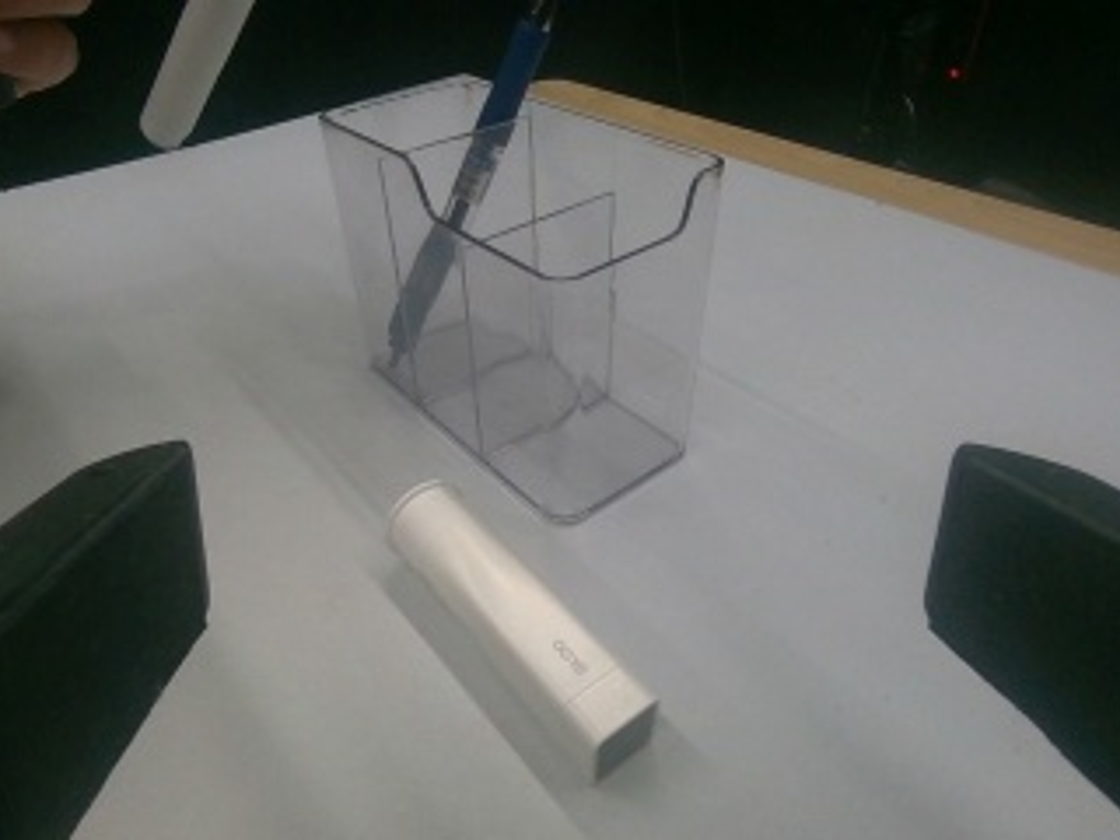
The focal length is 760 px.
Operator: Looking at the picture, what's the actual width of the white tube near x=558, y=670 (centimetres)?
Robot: That'd be about 2 centimetres.
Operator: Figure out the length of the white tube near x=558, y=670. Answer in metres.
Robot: About 0.09 metres, I think.
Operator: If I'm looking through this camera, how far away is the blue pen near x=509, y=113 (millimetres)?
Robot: About 256 millimetres from the camera.
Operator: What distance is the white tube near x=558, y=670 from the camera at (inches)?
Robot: Roughly 7 inches from the viewpoint.
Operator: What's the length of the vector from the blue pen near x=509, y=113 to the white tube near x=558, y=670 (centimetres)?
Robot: Just about 18 centimetres.
